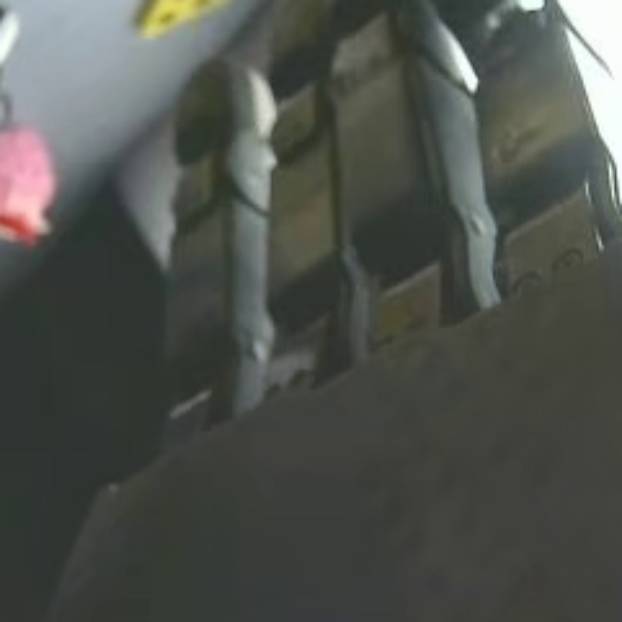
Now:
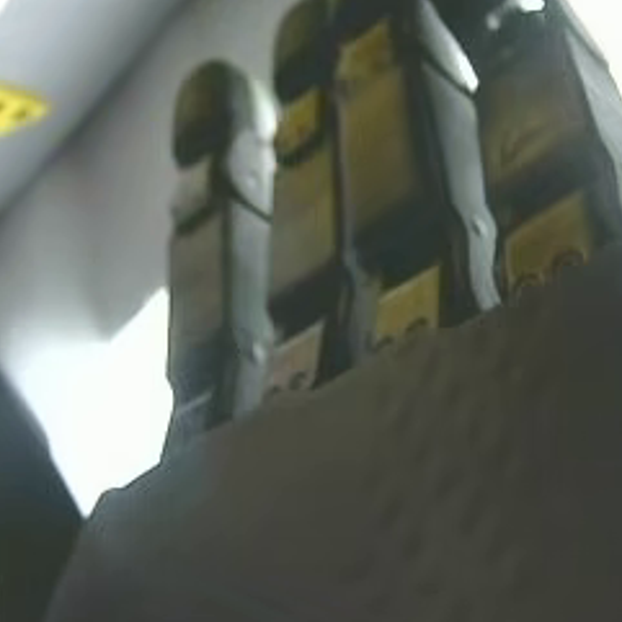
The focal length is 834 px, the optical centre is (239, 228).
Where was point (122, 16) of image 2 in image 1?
out of view
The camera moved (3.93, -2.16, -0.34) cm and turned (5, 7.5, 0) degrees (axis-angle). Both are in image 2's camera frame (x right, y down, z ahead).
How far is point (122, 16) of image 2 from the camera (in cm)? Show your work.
In image 1: out of view, so can't triangulate
Depth by eye ≈ 42.6 cm
